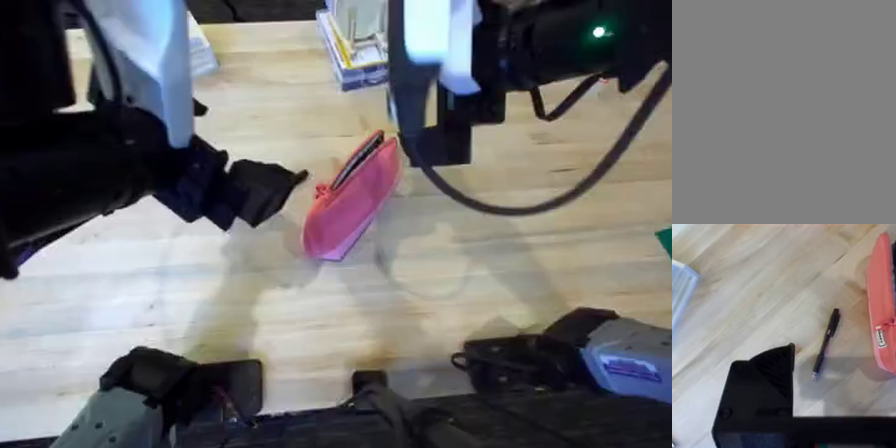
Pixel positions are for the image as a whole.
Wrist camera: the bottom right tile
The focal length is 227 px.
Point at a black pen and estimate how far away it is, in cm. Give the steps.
Pixel: (826, 344)
Edges: (814, 380), (838, 309)
Span in the image = √((838 − 814)² + (380 − 309)²) = 75 px
True span ≈ 14.2 cm
Depth = focal length × true span / span in the image = 227 × 14.2 / 75 = 43.0 cm
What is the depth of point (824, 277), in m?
0.457
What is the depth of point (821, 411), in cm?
41.0
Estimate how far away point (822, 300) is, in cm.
44.9
